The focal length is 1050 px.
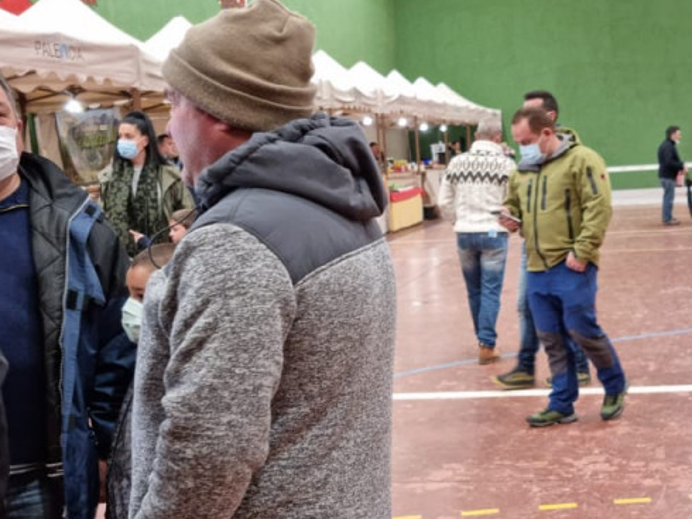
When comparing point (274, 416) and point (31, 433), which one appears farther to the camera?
point (31, 433)

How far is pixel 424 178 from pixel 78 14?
12591mm

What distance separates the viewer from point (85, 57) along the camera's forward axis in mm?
8653

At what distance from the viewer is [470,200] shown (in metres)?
7.07

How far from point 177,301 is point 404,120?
59.1 ft

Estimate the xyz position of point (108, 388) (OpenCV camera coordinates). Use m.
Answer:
(-0.51, 0.28, 2.35)

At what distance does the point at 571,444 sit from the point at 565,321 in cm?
69

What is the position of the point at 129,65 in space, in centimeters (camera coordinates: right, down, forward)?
(-172, -155, 909)

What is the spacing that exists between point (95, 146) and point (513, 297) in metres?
4.88

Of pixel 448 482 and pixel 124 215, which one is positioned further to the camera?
pixel 124 215

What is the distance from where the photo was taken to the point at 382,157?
20806 millimetres

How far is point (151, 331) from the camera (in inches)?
63.4

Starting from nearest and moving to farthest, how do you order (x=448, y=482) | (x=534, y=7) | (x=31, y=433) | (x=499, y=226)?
(x=31, y=433), (x=448, y=482), (x=499, y=226), (x=534, y=7)

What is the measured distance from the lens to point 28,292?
2354mm

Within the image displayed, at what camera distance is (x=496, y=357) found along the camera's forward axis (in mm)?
7571

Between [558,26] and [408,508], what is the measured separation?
69.4ft

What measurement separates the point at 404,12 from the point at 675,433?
21.3 m

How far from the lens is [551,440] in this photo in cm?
534

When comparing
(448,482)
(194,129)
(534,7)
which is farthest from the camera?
(534,7)

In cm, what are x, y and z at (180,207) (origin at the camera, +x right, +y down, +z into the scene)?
(-105, -32, 710)

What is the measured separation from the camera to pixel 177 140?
1.78 metres

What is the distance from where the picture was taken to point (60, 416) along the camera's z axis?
2344 millimetres

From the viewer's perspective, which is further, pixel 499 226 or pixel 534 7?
pixel 534 7
